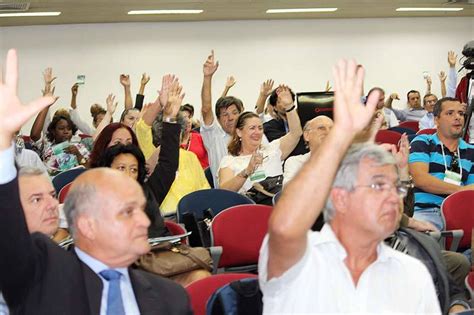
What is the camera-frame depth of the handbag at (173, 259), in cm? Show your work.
Edges: (135, 266), (210, 255)
Real size parallel to the image plane ≈ 33.6 cm
Size in the image = √((210 − 135)² + (266 − 255)²) = 76 px
Focal length ≈ 740 px
Distance = focal length × real size ÷ size in the image = 740 × 33.6 ÷ 76 = 327.2 cm
